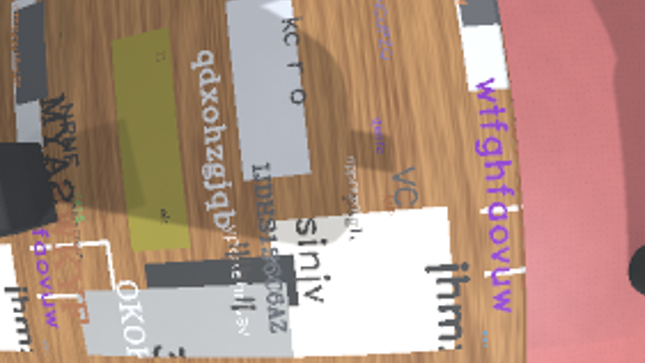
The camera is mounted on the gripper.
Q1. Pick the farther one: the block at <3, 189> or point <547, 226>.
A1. Point <547, 226>.

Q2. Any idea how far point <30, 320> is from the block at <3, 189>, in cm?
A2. Approximately 6.7 centimetres.

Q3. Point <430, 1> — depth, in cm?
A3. Approximately 16.7 centimetres.

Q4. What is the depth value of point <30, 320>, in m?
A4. Approximately 0.197 metres.

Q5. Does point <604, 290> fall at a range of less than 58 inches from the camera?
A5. Yes.

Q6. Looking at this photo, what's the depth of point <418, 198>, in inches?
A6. Approximately 6.7 inches.

